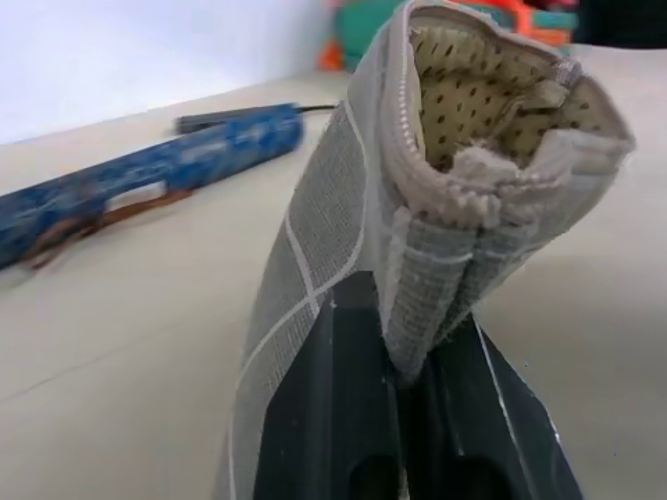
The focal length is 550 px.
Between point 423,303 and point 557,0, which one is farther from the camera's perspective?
point 557,0

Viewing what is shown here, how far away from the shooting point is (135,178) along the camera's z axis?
1.103 feet

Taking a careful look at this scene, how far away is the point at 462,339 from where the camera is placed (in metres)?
0.067

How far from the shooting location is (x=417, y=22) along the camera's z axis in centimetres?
9.7

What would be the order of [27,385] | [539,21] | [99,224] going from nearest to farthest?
1. [27,385]
2. [99,224]
3. [539,21]

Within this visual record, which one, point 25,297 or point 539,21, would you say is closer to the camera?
point 25,297

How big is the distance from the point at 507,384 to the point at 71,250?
29.8cm

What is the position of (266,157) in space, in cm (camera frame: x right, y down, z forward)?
(-5.0, -6.8, 40.8)

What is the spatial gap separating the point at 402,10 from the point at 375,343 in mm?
57

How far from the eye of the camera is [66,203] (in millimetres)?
311

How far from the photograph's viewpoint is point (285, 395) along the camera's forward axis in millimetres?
62

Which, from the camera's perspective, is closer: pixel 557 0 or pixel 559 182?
pixel 559 182

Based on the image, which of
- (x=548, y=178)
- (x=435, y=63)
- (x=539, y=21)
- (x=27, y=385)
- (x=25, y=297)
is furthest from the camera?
(x=539, y=21)

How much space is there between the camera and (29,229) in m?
0.299

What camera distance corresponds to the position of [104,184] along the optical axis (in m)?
0.327

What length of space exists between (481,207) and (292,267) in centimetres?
7.9

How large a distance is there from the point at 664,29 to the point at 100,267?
97.3 cm

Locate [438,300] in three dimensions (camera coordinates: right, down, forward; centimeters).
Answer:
(1.2, 0.6, 6.1)

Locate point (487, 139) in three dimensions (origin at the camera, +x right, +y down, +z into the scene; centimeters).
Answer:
(3.0, -2.2, 10.7)

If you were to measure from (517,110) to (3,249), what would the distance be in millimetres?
282

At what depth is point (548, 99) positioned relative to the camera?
97 mm

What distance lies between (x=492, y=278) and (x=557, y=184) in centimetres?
1.2

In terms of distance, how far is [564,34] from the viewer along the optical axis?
63.0 cm
